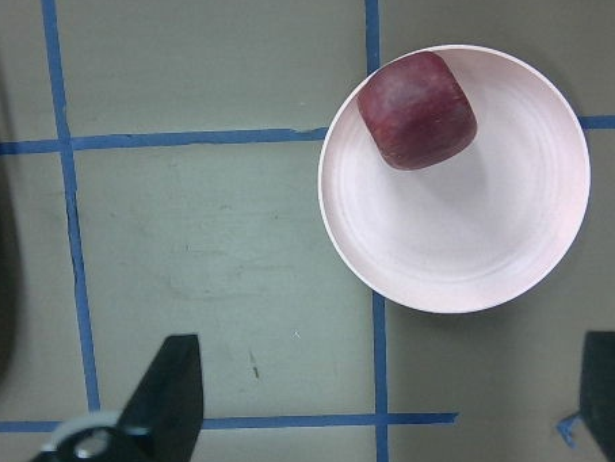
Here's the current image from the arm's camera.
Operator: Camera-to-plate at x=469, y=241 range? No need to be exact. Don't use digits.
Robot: forty-eight centimetres
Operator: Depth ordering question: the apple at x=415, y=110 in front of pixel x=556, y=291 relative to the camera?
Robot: yep
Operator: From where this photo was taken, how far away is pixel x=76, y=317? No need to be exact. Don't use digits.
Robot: fifty-three centimetres
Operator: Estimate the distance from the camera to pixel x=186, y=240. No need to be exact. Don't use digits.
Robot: fifty-one centimetres
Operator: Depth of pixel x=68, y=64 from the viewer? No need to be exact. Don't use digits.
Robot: forty-eight centimetres
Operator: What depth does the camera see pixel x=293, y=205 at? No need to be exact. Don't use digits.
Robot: forty-nine centimetres
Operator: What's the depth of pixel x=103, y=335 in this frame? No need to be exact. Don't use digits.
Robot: fifty-three centimetres
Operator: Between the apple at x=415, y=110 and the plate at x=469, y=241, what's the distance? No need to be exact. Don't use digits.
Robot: thirteen centimetres
